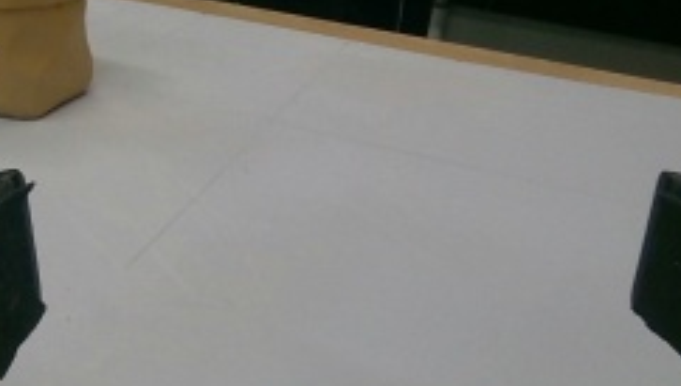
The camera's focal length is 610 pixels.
So how far away from us is the pot at column 7, row 21 in this picture?
Answer:
273 millimetres.
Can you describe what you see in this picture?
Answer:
Two dark gripper fingers are spread apart over a pale tabletop with a wood-coloured edge, and part of a tan object is visible at the upper left.
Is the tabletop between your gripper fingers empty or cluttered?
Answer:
Empty
What's the z-distance of the point at column 274, row 60 from the camera?
Answer:
405 millimetres.
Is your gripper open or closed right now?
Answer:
Open
